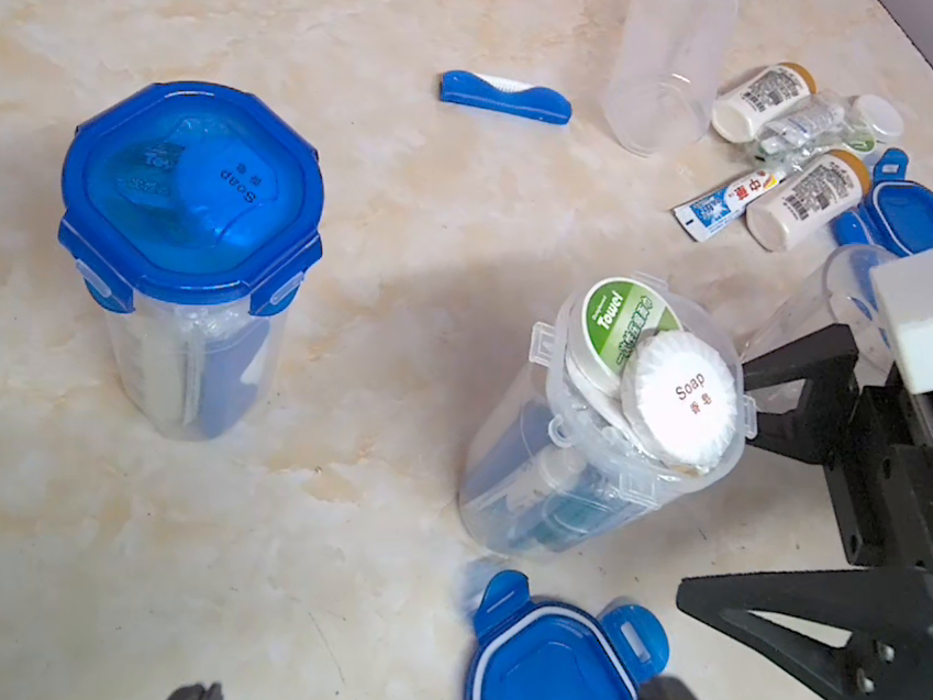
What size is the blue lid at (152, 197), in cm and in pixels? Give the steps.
Actual span ≈ 8.3 cm
Opposite edges: (62, 196), (321, 200)
Span in pixels = √((321 - 62)² + (200 - 196)²) = 259 px
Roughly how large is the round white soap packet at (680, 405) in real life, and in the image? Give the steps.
Actual span ≈ 4.6 cm
Opposite edges: (680, 330), (680, 469)
Span in pixels = 469 - 330 = 139 px
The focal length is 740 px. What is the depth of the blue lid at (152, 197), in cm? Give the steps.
Depth = focal length · actual span / span in pixels = 740 · 8.3 / 259 = 23.7 cm
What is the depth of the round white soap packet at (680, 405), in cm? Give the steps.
Depth = focal length · actual span / span in pixels = 740 · 4.6 / 139 = 24.5 cm
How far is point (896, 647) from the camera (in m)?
0.236
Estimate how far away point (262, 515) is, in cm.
34.8
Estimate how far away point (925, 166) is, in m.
0.627
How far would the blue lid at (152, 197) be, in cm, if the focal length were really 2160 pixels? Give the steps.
Depth = focal length · actual span / span in pixels = 2160 · 8.3 / 259 = 69.2 cm
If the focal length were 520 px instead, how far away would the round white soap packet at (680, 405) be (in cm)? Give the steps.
Depth = focal length · actual span / span in pixels = 520 · 4.6 / 139 = 17.2 cm
